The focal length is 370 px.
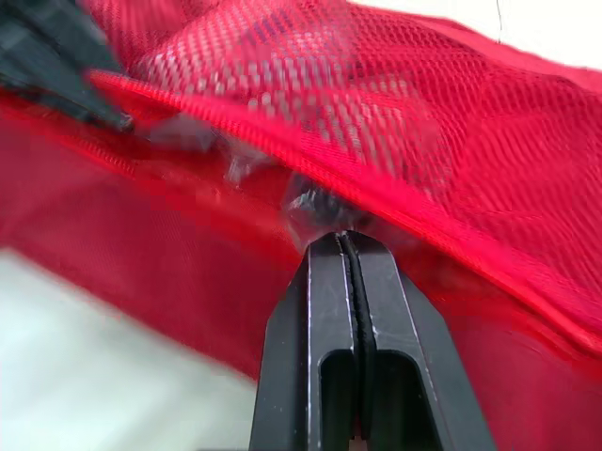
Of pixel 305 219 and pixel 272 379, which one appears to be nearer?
pixel 272 379

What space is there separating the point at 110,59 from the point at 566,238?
137 mm

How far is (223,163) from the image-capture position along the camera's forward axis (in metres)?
0.116

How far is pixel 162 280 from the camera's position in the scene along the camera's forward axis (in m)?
0.109

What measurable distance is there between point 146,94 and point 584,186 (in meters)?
0.128

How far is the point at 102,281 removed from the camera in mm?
111

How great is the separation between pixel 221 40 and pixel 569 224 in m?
0.114

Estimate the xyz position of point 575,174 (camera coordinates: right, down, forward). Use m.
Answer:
(0.084, -0.015, 0.112)

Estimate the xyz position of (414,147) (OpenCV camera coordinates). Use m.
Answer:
(0.031, -0.021, 0.101)

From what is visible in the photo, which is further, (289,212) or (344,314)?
(289,212)

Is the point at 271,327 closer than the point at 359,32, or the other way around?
the point at 271,327

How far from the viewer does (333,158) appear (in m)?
0.087

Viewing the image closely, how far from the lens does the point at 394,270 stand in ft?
0.227

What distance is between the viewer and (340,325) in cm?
6.0

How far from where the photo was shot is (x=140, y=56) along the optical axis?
0.369ft

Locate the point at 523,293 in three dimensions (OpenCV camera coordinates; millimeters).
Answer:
(50, 16, 81)

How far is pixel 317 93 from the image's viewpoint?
0.332 feet

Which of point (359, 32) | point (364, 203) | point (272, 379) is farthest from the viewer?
point (359, 32)

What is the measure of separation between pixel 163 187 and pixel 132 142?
1.7 centimetres

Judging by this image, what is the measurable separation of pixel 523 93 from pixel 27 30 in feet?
0.499

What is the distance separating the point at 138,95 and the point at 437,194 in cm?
8.2

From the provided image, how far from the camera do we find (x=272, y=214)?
0.111 m

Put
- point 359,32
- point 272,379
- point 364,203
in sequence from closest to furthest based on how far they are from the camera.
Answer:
point 272,379 → point 364,203 → point 359,32
